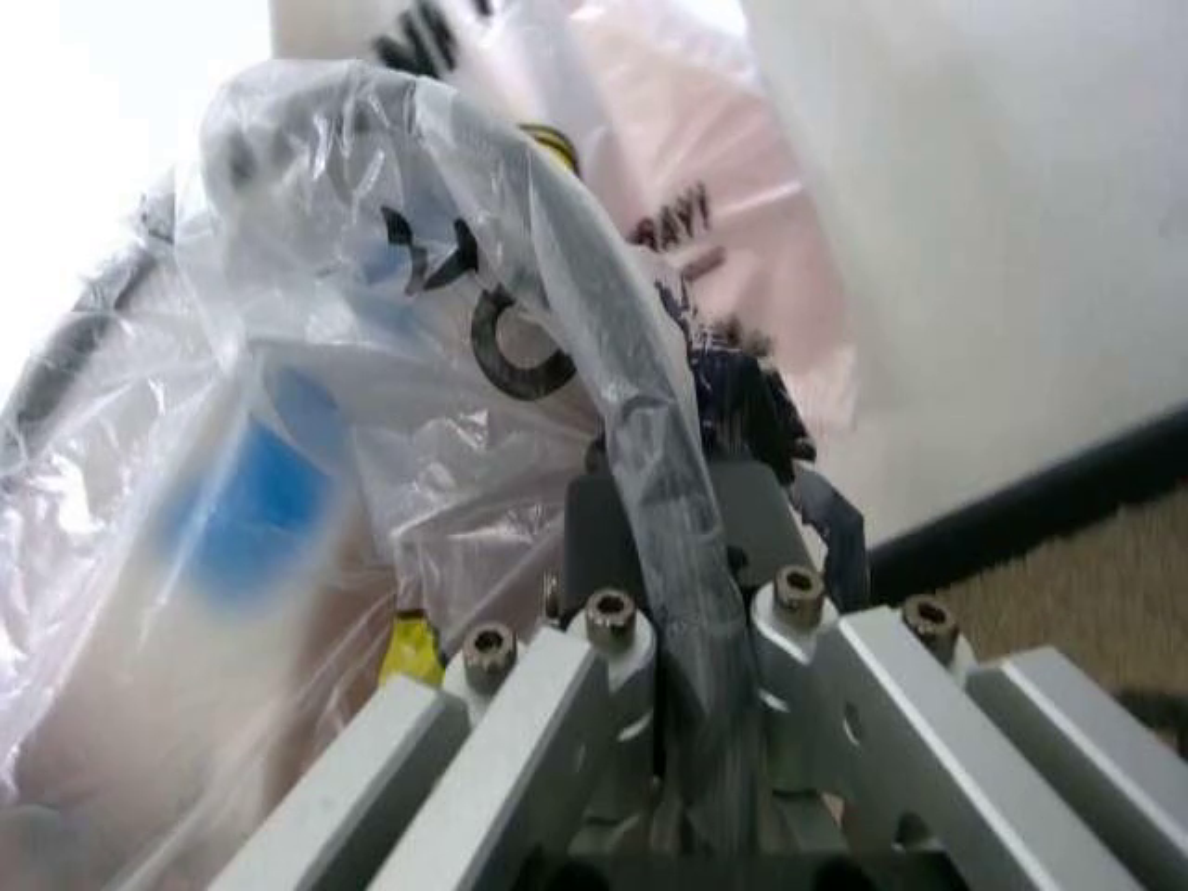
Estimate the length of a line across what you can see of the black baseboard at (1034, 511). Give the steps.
Real size ~ 4.2 cm
Edges: (1021, 481), (1046, 539)
Apparent size = sqrt((1046 - 1021)**2 + (539 - 481)**2) = 63 px
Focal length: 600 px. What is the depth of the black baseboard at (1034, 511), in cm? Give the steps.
Distance from the camera = focal length * real size / apparent size = 600 * 4.2 / 63 = 40.0 cm
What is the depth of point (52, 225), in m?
0.43
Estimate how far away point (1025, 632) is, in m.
0.41
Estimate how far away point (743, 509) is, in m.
0.11
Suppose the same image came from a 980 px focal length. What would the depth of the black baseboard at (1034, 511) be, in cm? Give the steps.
Distance from the camera = focal length * real size / apparent size = 980 * 4.2 / 63 = 65.3 cm
